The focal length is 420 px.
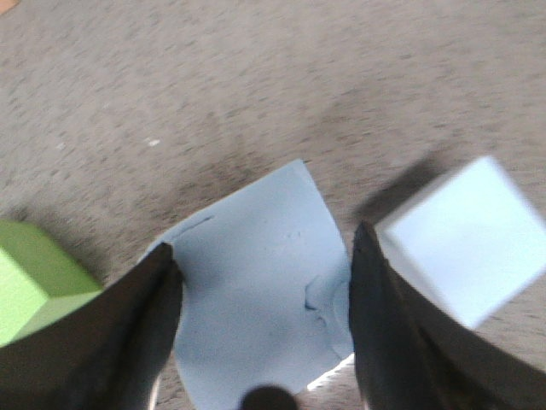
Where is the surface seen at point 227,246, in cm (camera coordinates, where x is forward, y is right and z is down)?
(11.9, -1.3, 1.7)

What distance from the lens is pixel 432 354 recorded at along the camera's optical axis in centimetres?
7.5

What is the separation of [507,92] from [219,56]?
0.185 m

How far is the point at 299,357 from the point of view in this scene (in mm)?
120

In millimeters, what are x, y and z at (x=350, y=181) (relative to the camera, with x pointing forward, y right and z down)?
(260, 47, -3)

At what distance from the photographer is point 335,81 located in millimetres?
271

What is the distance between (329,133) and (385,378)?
191mm

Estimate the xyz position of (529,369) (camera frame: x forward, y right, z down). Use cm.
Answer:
(6.7, 4.1, 2.9)

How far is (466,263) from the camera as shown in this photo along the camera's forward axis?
0.191 meters

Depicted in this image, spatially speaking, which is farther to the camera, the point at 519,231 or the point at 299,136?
the point at 299,136

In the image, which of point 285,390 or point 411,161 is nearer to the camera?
point 285,390

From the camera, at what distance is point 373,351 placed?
0.099m

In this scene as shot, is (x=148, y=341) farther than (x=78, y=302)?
No

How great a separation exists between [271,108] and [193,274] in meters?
0.169

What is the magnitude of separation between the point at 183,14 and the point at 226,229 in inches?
8.25

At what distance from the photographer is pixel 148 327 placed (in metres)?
0.093

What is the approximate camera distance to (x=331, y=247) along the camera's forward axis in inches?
4.79

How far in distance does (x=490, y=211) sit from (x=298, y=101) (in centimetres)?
13.1

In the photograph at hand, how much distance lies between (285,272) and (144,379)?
0.046 metres

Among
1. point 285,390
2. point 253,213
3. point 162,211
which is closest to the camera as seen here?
point 285,390

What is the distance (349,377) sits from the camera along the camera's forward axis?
0.240 meters

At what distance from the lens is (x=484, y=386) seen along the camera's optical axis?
0.062m

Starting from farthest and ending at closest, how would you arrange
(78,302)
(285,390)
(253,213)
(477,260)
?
(78,302) → (477,260) → (253,213) → (285,390)
